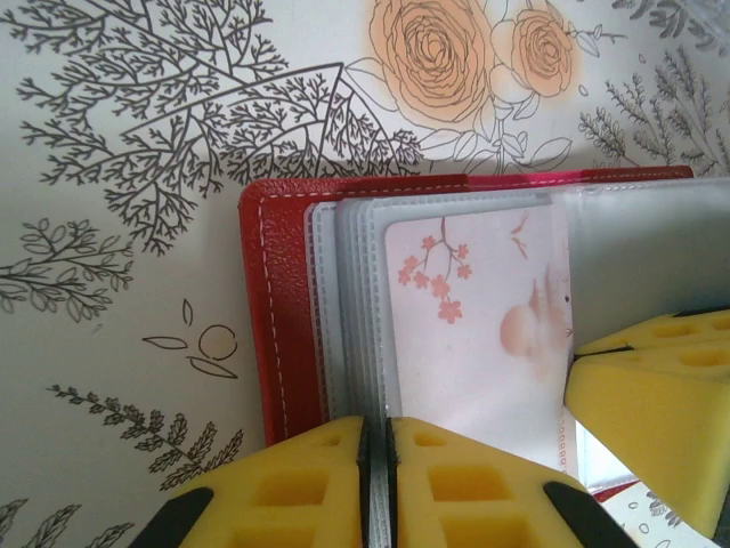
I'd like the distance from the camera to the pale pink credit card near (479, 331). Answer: 100 mm
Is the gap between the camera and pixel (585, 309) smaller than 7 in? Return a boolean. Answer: True
